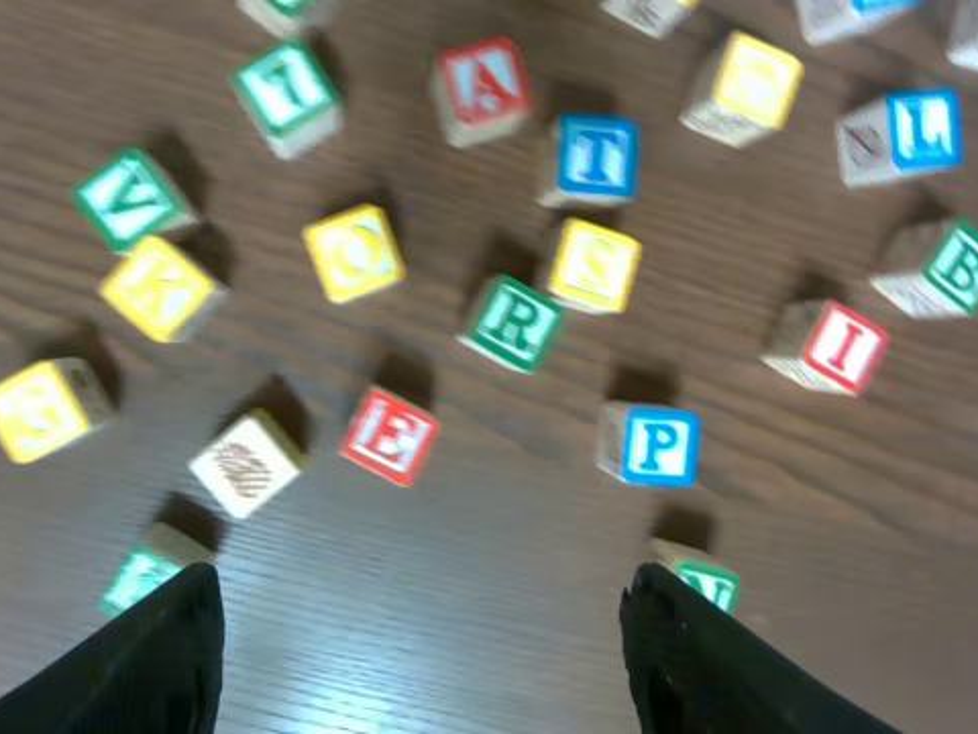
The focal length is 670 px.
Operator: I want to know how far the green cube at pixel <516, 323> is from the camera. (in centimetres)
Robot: approx. 26.1 centimetres
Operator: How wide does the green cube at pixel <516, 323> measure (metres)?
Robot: approx. 0.033 metres
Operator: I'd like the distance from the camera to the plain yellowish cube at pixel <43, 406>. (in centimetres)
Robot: approx. 24.7 centimetres
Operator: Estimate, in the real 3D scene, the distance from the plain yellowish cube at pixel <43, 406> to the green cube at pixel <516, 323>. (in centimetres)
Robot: approx. 18.2 centimetres
